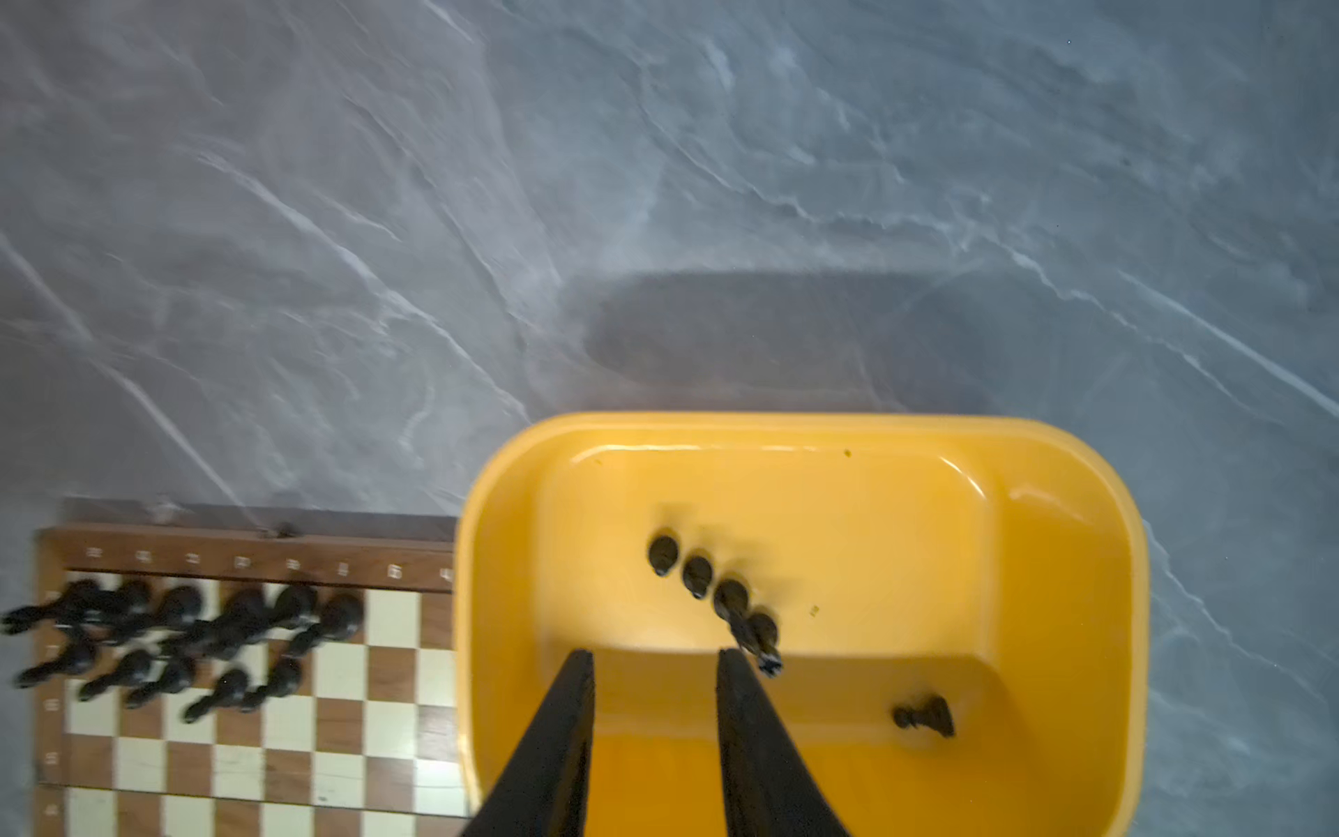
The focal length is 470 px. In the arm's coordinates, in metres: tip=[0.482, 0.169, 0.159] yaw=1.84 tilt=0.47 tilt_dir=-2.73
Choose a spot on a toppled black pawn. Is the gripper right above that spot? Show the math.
Toppled black pawn: at (132, 669)
Going straight down, the gripper lands at: (668, 514)
Offset right in the image ≈ -0.256 m
Offset up in the image ≈ -0.069 m
Image right, in the arm's axes = (cos(yaw), sin(yaw)) = (cos(1.84), sin(1.84)) = (-0.266, 0.964)
Image up, in the arm's axes = (-sin(yaw), cos(yaw)) = (-0.964, -0.266)
Move = offset right · image right + offset up · image up = -0.256 · (-0.266, 0.964) + (-0.069) · (-0.964, -0.266) = (0.135, -0.228) m
Target = tip + move = (0.482, 0.169) + (0.135, -0.228) = (0.617, -0.059) m
Distance to move = √(0.135² + (-0.228)²) = 0.265 m
Lined up (within 0.02 m)? 0.265 ≥ 0.02, so no
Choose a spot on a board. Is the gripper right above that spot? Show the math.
Board: at (341, 762)
Going straight down, the gripper lands at: (668, 514)
Offset right in the image ≈ -0.159 m
Offset up in the image ≈ -0.113 m
Image right, in the arm's axes = (cos(yaw), sin(yaw)) = (cos(1.84), sin(1.84)) = (-0.266, 0.964)
Image up, in the arm's axes = (-sin(yaw), cos(yaw)) = (-0.964, -0.266)
Move = offset right · image right + offset up · image up = -0.159 · (-0.266, 0.964) + (-0.113) · (-0.964, -0.266) = (0.151, -0.123) m
Target = tip + move = (0.482, 0.169) + (0.151, -0.123) = (0.633, 0.046) m
Distance to move = √(0.151² + (-0.123)²) = 0.195 m
Lined up (within 0.02 m)? 0.195 ≥ 0.02, so no
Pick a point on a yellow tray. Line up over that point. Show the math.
Yellow tray: at (936, 547)
Going straight down, the gripper lands at: (668, 514)
Offset right in the image ≈ 0.130 m
Offset up in the image ≈ -0.014 m
Image right, in the arm's axes = (cos(yaw), sin(yaw)) = (cos(1.84), sin(1.84)) = (-0.266, 0.964)
Image up, in the arm's axes = (-sin(yaw), cos(yaw)) = (-0.964, -0.266)
Move = offset right · image right + offset up · image up = 0.130 · (-0.266, 0.964) + (-0.014) · (-0.964, -0.266) = (-0.021, 0.129) m
Target = tip + move = (0.482, 0.169) + (-0.021, 0.129) = (0.461, 0.298) m
Distance to move = √((-0.021)² + 0.129²) = 0.131 m
Lined up already (within 0.02 m)? 0.131 ≥ 0.02, so no
